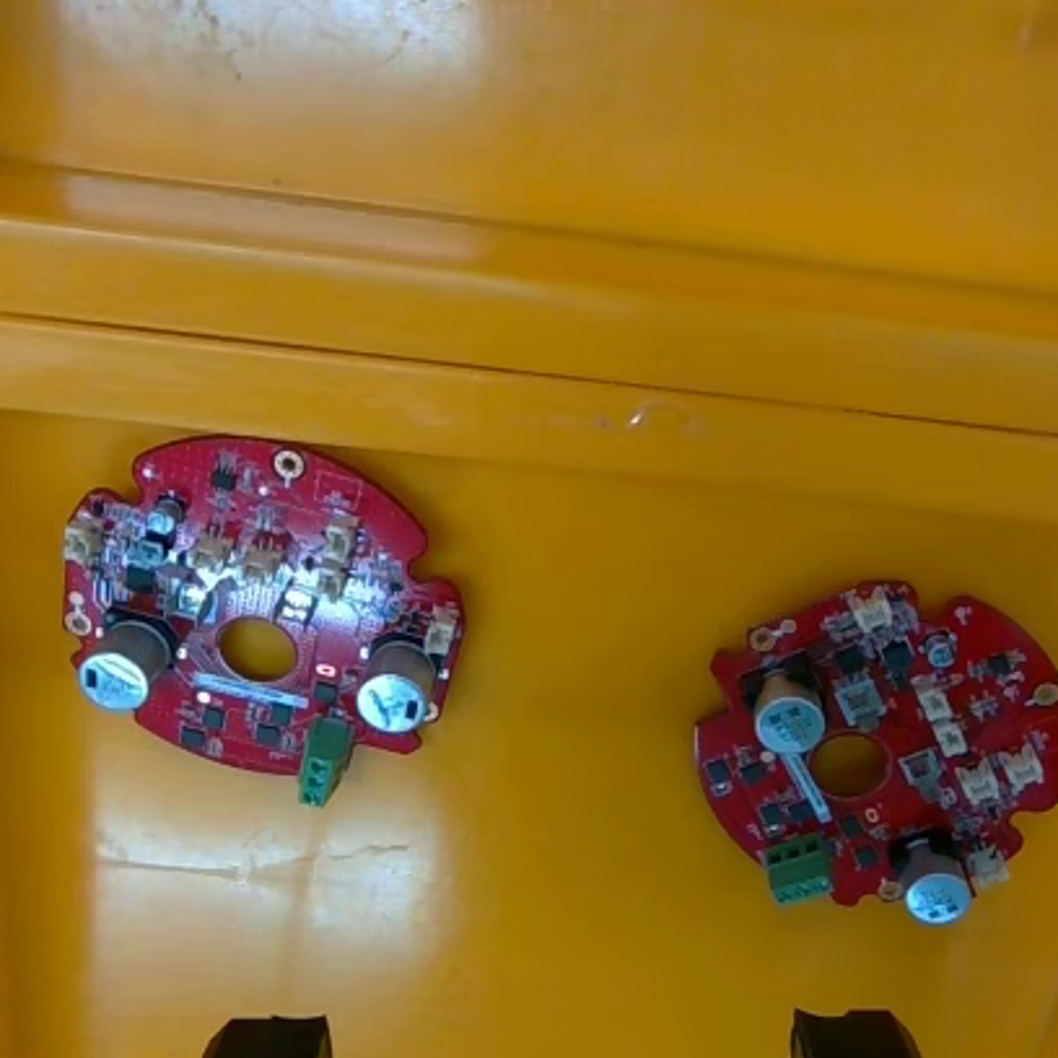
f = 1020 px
- Please state which is smaller in reality, the circuit board near (963, 722) or the green terminal near (794, 869).
- the green terminal
- If the robot picked up the green connector block near (328, 750), would it need to carry it left or right to reach the circuit board near (963, 722)?
- right
- hey, in this photo is the green terminal near (794, 869) on the left or right side of the green connector block near (328, 750)?
- right
